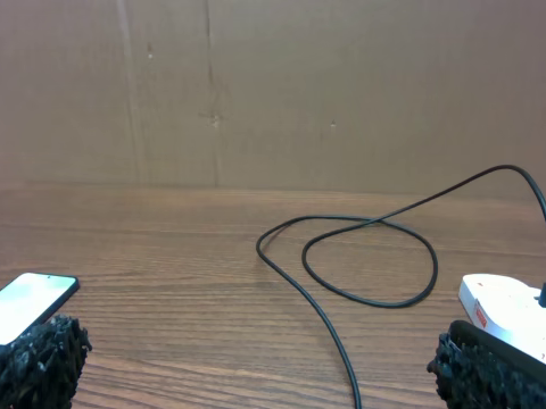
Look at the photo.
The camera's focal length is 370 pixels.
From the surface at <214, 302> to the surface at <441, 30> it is 18.6 inches.
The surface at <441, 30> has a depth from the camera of 20.1 inches.
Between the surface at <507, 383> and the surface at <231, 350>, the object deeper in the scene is the surface at <231, 350>.
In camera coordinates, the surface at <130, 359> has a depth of 12.4 inches.
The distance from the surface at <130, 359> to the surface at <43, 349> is 10.6 inches.
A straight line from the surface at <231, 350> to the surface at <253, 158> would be 14.2 inches long.
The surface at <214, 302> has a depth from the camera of 14.9 inches.
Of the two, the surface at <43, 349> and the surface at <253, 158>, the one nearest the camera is the surface at <43, 349>.
